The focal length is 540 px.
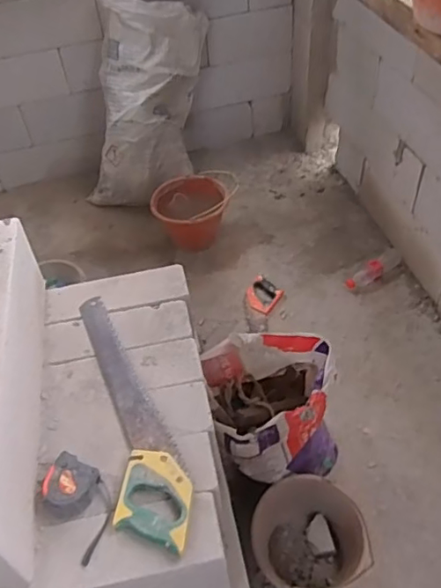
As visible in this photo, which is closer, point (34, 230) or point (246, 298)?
point (246, 298)

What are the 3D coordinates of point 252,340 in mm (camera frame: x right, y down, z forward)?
(71, 102, 1235)

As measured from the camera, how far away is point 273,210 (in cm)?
221.5

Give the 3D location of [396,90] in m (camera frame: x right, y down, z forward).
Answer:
(0.569, -0.661, 1.726)

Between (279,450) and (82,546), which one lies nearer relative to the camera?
(82,546)

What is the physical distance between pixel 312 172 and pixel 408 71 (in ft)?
2.545

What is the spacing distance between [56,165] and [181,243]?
0.753 m

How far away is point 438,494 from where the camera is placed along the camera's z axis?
142.3 cm

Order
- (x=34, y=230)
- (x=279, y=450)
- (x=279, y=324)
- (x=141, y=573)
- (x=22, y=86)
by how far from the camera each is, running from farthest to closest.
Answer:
(x=34, y=230) > (x=22, y=86) > (x=279, y=324) > (x=279, y=450) > (x=141, y=573)

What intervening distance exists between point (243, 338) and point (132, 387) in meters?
0.328

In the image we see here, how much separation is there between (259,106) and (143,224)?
2.600 ft

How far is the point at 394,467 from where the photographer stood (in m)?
1.479

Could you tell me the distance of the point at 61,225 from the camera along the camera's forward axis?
7.563 feet

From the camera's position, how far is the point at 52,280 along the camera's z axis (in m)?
1.803

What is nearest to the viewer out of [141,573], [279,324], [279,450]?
[141,573]

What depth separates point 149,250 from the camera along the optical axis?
85.13 inches

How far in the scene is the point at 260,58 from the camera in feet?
7.459

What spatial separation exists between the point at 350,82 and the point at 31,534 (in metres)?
1.845

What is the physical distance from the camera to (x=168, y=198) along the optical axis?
2.044m

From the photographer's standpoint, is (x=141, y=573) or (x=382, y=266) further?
(x=382, y=266)

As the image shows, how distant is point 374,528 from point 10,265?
1090 mm

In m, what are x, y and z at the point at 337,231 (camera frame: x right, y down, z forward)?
(0.456, -0.249, 2.120)

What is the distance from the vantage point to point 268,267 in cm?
203.1
